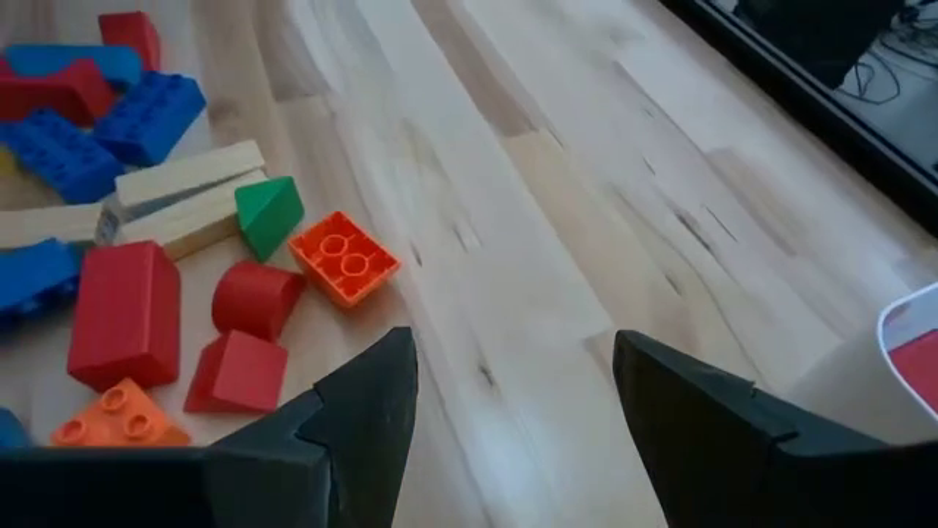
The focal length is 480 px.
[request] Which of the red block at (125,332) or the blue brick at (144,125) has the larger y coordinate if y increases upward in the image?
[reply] the blue brick
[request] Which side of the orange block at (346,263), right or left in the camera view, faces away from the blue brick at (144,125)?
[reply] right
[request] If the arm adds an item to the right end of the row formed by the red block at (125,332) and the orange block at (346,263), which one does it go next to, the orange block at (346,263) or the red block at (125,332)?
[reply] the orange block
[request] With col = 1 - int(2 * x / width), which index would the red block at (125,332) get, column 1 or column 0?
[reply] column 1
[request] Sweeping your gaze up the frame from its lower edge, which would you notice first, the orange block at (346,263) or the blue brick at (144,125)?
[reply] the orange block
